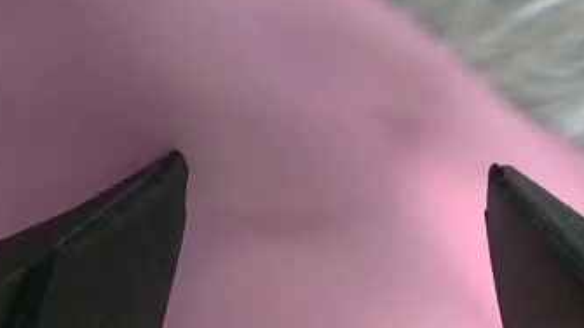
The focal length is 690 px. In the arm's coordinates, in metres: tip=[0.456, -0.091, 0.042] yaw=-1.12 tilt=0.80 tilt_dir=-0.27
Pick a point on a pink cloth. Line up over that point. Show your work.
Pink cloth: pixel (72, 4)
Where the gripper would land: (293, 148)
Offset right in the image ≈ -0.045 m
Offset up in the image ≈ 0.037 m
Image right, in the arm's axes = (cos(yaw), sin(yaw)) = (cos(-1.12), sin(-1.12)) = (0.436, -0.900)
Image up, in the arm's axes = (-sin(yaw), cos(yaw)) = (0.900, 0.436)
Move = offset right × image right + offset up × image up = -0.045 × (0.436, -0.900) + 0.037 × (0.900, 0.436) = (0.014, 0.057) m
Goal = tip + move = (0.456, -0.091) + (0.014, 0.057) = (0.470, -0.034) m
Distance to move = √(0.014² + 0.057²) = 0.059 m
Lined up to begin with (within 0.02 m)? 0.059 ≥ 0.02, so no
